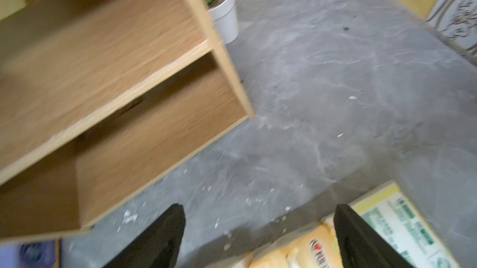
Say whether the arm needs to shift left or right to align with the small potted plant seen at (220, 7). Left
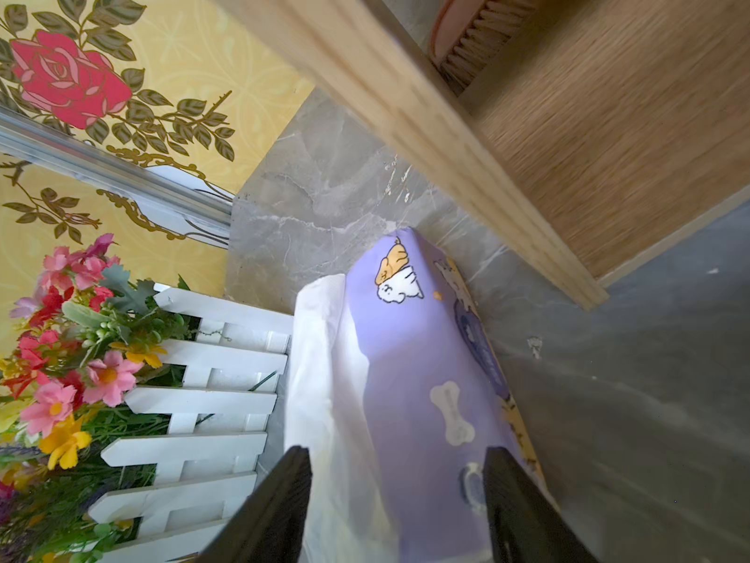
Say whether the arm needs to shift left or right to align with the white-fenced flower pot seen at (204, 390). Left
